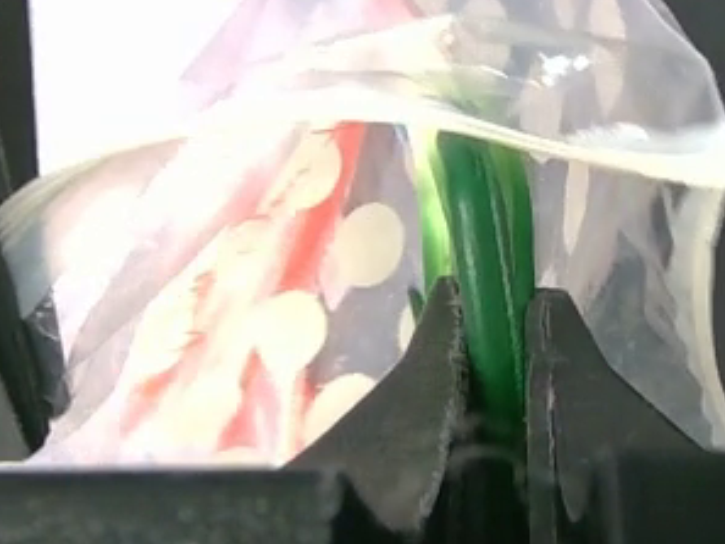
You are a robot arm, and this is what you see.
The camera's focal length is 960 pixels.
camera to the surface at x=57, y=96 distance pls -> About 0.765 m.
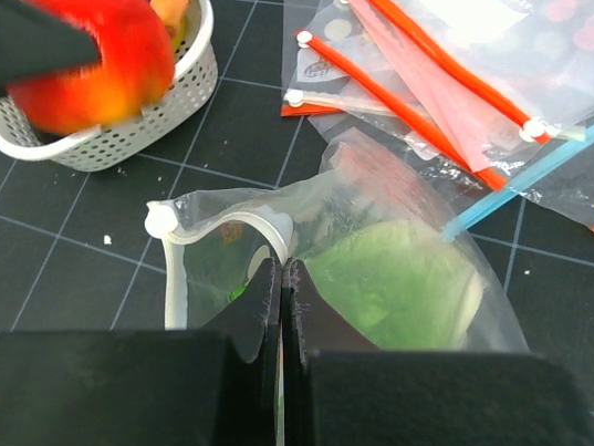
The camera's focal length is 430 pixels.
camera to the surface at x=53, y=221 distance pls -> About 0.448 m.
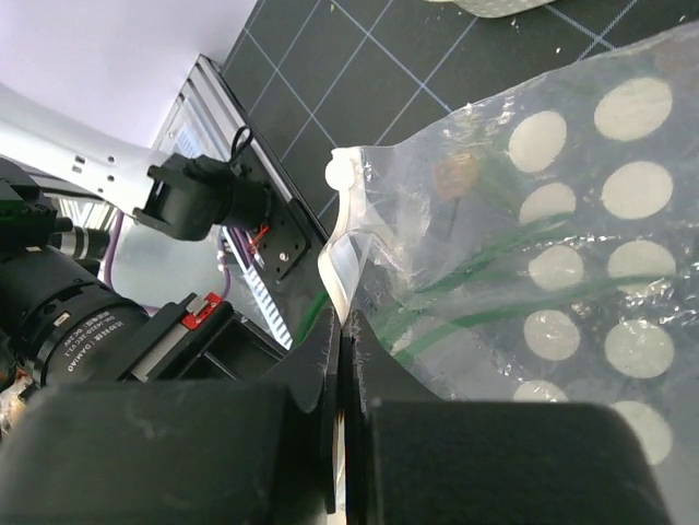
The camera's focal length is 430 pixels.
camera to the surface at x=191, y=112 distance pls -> About 0.671 m.
